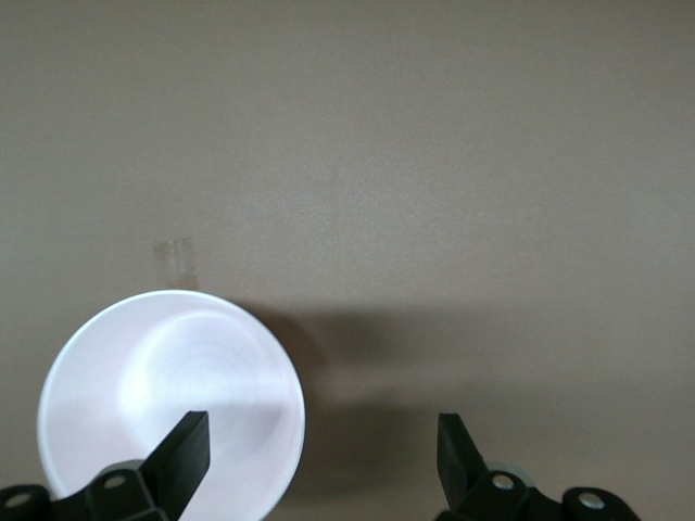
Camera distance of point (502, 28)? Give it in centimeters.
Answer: 24.1 cm.
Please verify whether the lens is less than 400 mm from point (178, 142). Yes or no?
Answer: Yes.
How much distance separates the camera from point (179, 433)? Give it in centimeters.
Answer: 13.2 cm.
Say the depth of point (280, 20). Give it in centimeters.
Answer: 23.8 cm.
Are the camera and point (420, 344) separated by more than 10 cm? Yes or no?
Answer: Yes.
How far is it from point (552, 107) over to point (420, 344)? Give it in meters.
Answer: 0.156 m.
